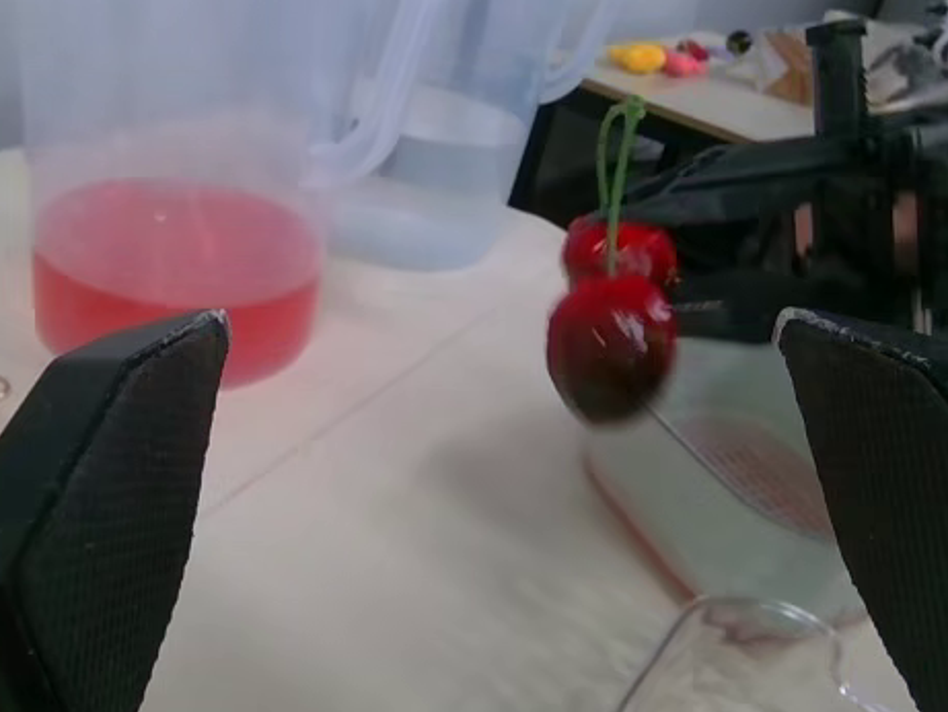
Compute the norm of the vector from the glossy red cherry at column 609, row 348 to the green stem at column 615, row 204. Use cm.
4.2 centimetres

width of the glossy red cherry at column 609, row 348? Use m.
0.025 metres

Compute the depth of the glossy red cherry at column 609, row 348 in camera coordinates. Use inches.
6.1 inches

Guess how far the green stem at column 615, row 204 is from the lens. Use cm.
18.4 centimetres

